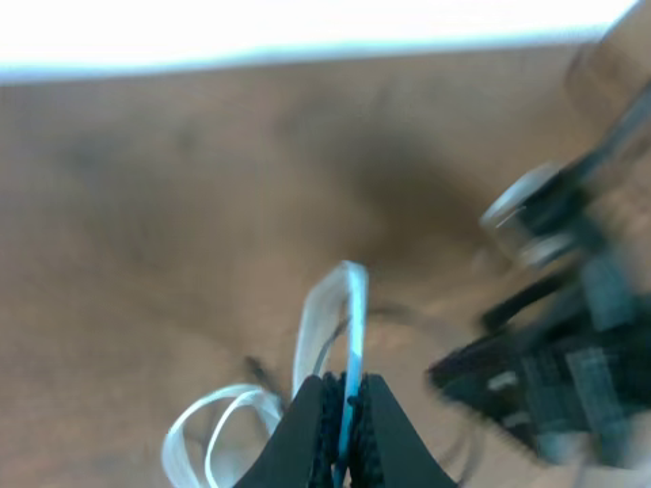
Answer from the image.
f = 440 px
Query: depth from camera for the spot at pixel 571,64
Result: about 73 cm
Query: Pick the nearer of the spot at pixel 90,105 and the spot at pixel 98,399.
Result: the spot at pixel 98,399
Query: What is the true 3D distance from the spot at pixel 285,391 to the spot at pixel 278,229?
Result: about 15 cm
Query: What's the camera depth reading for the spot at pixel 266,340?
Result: about 38 cm
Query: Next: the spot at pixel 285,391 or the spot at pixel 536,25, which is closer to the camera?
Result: the spot at pixel 285,391
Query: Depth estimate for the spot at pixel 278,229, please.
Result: about 42 cm
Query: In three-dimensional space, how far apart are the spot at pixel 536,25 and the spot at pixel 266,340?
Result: about 65 cm
